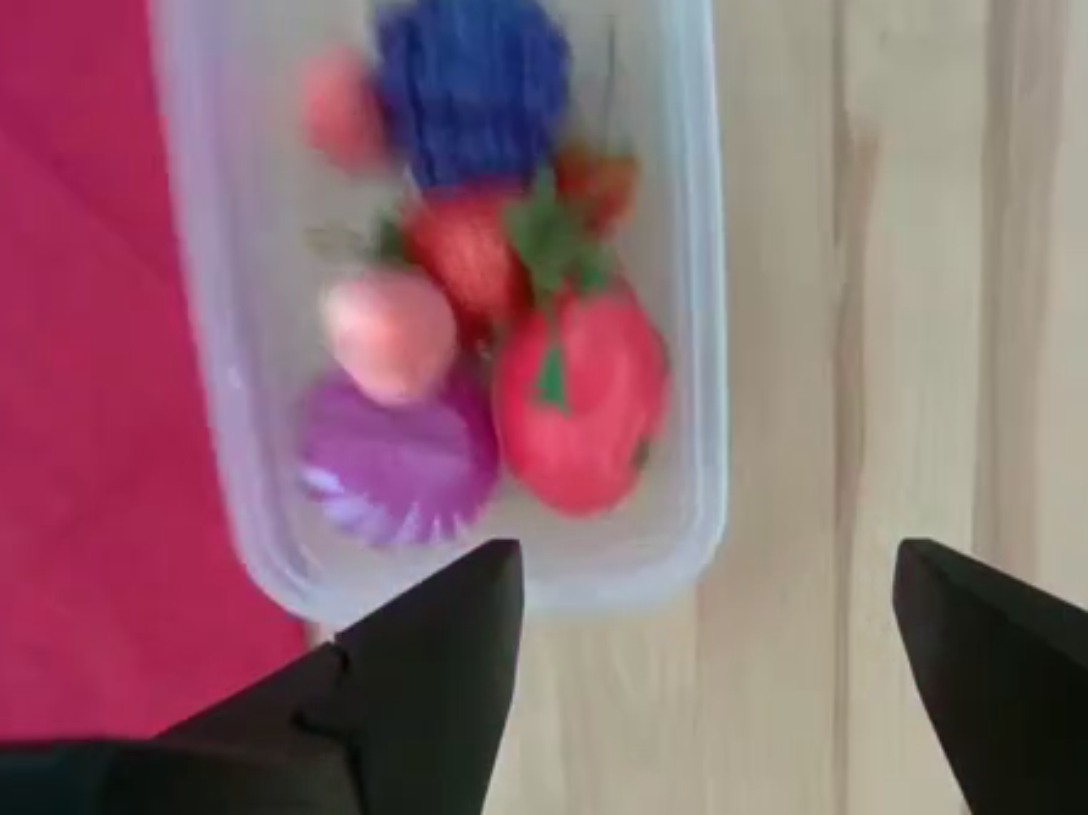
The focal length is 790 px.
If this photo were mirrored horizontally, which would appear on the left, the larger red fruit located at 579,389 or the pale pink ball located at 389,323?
The larger red fruit

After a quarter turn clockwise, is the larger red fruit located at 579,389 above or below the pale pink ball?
Below

